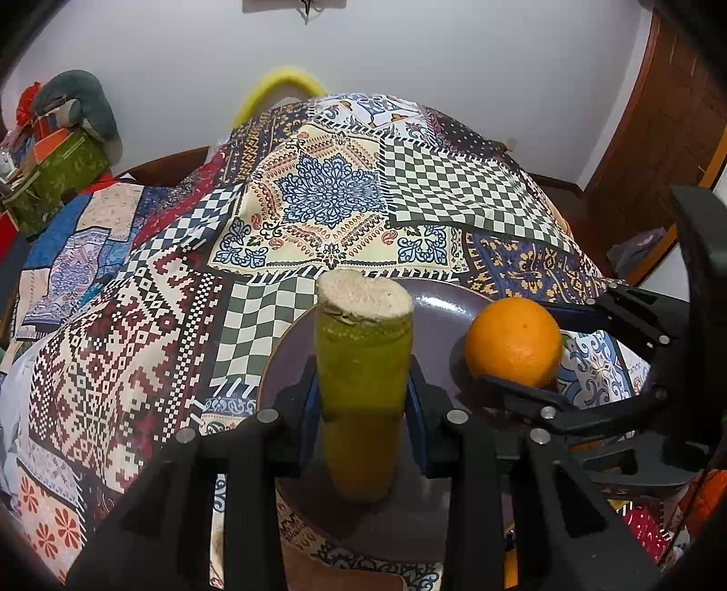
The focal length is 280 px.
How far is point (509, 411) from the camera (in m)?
0.115
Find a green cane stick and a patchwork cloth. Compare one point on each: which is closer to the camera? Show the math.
Green cane stick: at (361, 364), depth ~ 7.7 cm
Patchwork cloth: at (332, 200), depth ~ 29.5 cm
Comparison: 7.7 < 29.5
Closer to the camera: green cane stick
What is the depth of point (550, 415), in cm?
9.5
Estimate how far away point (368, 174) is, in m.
0.337
